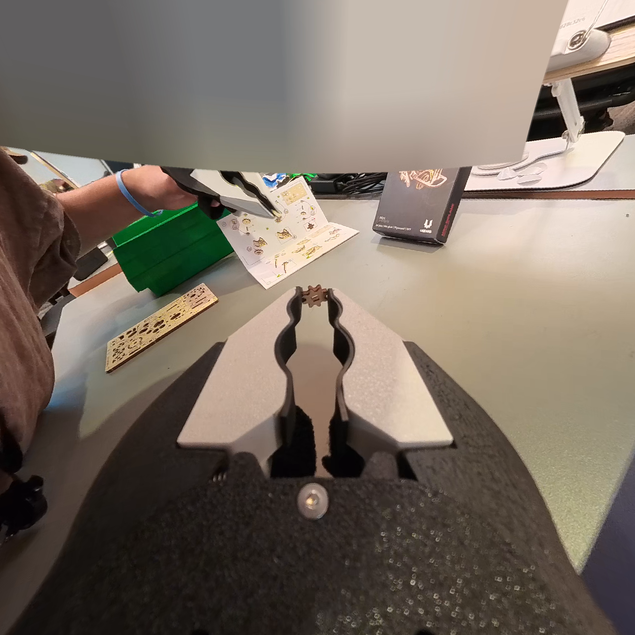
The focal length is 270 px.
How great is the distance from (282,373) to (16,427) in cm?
30.2

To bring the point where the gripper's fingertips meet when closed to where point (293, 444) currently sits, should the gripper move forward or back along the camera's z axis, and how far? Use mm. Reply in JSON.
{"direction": "forward", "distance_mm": 30}

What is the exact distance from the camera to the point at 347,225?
0.437m

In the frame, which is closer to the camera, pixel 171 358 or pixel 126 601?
pixel 126 601

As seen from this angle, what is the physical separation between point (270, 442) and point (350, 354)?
0.124 ft

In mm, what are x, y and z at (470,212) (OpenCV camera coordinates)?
(191, -132, 334)

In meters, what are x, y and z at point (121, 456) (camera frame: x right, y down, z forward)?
(-0.045, 0.032, 0.061)

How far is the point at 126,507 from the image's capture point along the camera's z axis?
52mm

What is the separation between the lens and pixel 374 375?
0.267 ft

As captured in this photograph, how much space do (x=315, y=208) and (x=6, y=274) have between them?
0.387 metres

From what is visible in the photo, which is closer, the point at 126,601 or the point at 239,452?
the point at 126,601

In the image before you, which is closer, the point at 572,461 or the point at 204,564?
the point at 204,564

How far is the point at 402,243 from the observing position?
33.4 cm

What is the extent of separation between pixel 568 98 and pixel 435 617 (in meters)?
0.458

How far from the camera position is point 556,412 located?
0.479 feet

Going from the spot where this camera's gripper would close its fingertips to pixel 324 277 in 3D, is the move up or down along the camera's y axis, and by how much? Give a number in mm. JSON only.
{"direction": "up", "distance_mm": 35}

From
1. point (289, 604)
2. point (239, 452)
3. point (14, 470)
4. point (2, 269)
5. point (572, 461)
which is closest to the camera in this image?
point (289, 604)

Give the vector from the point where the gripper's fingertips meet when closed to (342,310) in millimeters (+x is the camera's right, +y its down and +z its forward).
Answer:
(11, 12, -40)

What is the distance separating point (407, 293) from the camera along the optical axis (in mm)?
261

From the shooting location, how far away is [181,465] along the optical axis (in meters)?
0.059

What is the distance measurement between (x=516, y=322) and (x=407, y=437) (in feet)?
0.600

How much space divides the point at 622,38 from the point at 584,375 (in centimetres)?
26.9

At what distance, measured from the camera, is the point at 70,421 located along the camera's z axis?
0.292 m

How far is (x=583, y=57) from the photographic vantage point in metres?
0.220

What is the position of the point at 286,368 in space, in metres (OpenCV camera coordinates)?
(-0.011, 0.017, 0.090)

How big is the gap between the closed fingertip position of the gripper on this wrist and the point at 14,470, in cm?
30.1

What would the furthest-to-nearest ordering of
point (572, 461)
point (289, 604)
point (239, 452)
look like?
point (572, 461), point (239, 452), point (289, 604)
